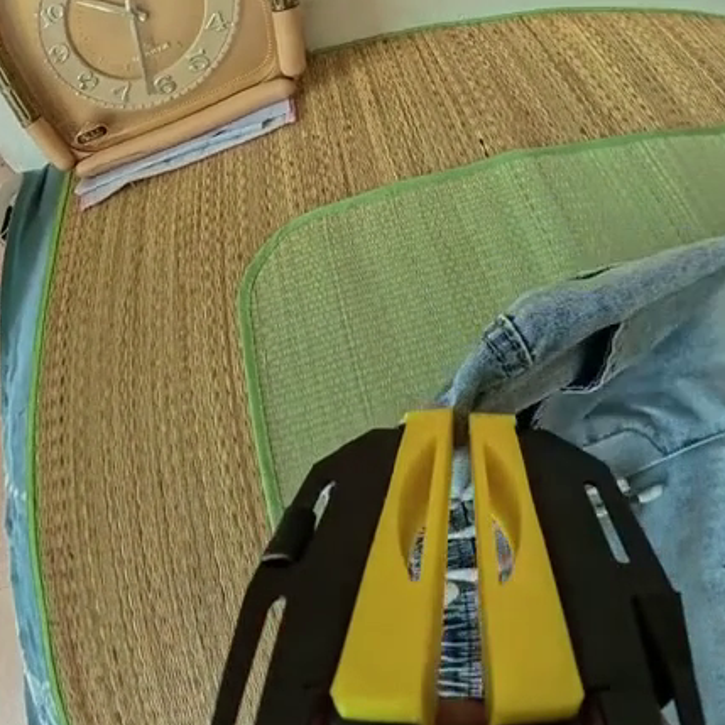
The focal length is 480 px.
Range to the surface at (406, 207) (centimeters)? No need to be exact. 47 centimeters.
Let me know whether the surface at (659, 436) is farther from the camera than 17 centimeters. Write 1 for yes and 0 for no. 1
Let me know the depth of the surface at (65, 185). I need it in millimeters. 615 millimeters.
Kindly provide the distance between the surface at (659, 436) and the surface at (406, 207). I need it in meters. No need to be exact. 0.32 meters.
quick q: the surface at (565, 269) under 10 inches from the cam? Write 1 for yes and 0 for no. 0
